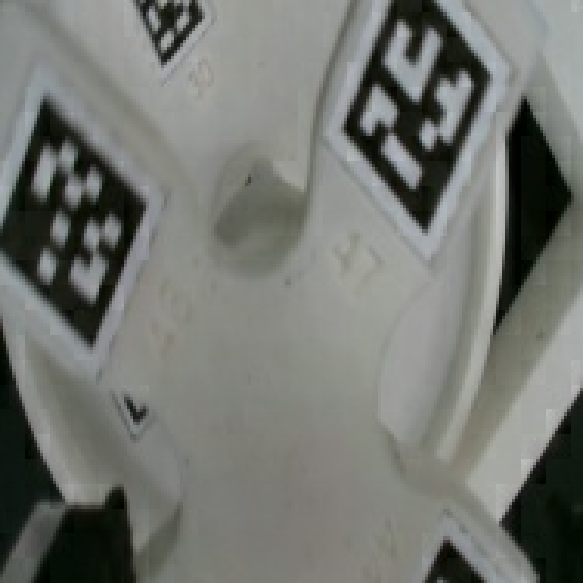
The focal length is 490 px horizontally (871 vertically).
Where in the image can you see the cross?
(262, 218)

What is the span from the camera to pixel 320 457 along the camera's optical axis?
0.317 feet

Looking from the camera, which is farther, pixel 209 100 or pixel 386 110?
pixel 209 100

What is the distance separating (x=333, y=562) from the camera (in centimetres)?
10.0

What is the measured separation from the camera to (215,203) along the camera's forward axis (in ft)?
0.658

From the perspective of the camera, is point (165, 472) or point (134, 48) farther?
point (165, 472)

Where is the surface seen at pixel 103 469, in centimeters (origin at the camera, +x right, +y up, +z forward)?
(-8.0, -4.3, 21.2)

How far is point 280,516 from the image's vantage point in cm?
9.8

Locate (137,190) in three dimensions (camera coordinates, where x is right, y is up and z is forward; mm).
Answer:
(-27, 10, 87)

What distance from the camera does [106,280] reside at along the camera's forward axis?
8.9 cm

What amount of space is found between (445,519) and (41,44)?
9.0 centimetres

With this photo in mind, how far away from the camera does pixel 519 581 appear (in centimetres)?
10.5

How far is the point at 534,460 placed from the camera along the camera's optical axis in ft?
0.685

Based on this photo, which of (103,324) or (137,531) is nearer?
(103,324)

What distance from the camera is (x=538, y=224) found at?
0.220 metres

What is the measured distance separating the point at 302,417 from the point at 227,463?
0.015m

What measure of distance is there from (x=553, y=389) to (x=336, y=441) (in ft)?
0.487

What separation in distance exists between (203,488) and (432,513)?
46mm
